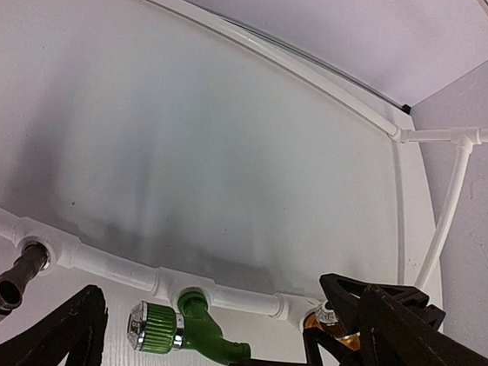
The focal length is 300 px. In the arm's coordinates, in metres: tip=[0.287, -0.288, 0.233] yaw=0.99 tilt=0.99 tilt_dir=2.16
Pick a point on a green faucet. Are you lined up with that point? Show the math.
Green faucet: at (157, 330)
Spot straight below the gripper: (126, 284)
Error right in the image ≈ 0.004 m
Error up in the image ≈ -0.027 m
Image right, in the arm's axes = (cos(yaw), sin(yaw)) = (cos(0.99), sin(0.99)) = (0.549, 0.836)
Image up, in the arm's axes = (-sin(yaw), cos(yaw)) = (-0.836, 0.549)
Move = error right · image right + error up · image up = 0.004 · (0.549, 0.836) + (-0.027) · (-0.836, 0.549) = (0.025, -0.011) m
Goal = tip + move = (0.287, -0.288) + (0.025, -0.011) = (0.312, -0.299) m
Distance to move = √(0.025² + (-0.011)²) = 0.027 m
Lined up (within 0.02 m)? 0.027 ≥ 0.02, so no
